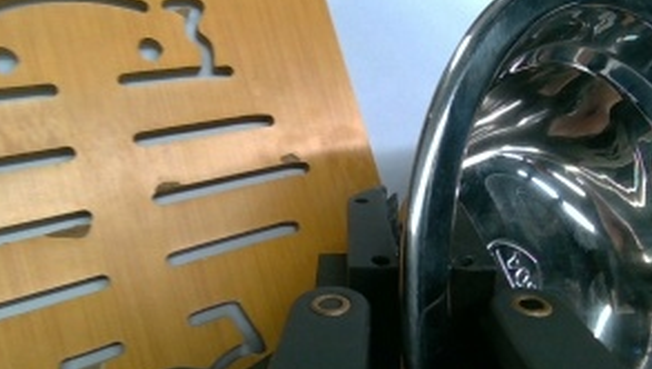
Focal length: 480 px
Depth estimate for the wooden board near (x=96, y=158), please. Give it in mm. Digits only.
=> 116
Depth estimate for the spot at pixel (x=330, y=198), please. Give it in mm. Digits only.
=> 138
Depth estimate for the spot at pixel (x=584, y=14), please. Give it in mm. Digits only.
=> 102
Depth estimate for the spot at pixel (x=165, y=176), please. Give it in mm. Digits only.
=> 121
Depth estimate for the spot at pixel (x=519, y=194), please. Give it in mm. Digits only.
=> 139
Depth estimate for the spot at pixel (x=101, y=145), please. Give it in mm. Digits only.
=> 117
